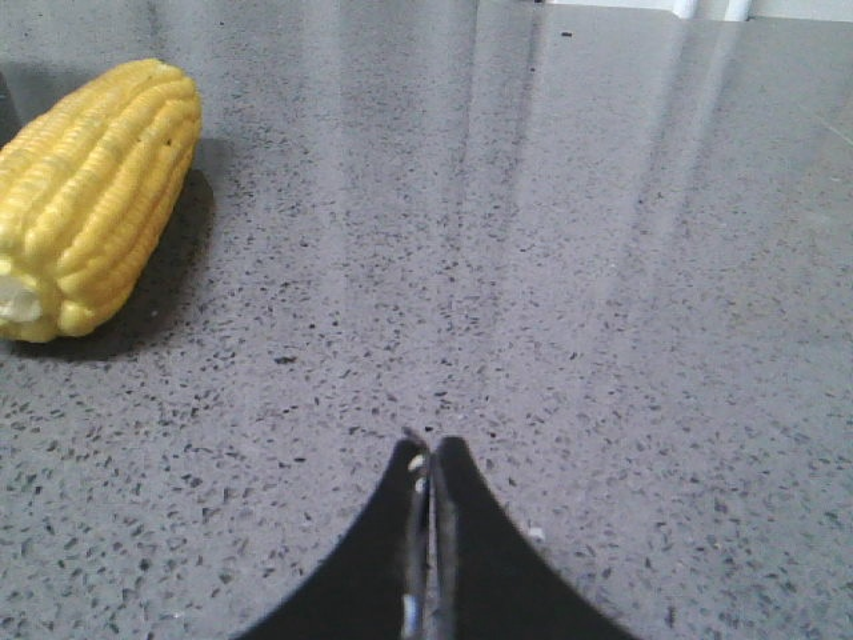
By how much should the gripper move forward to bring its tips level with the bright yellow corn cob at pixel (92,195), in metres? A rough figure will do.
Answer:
It's 0.09 metres.
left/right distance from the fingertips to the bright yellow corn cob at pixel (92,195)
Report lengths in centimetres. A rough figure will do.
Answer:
From here, 10 centimetres to the left.
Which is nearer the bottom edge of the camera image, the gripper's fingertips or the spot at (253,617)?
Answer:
The spot at (253,617) is closer to the bottom edge than the gripper's fingertips.
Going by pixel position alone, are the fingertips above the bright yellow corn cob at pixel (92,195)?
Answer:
No.
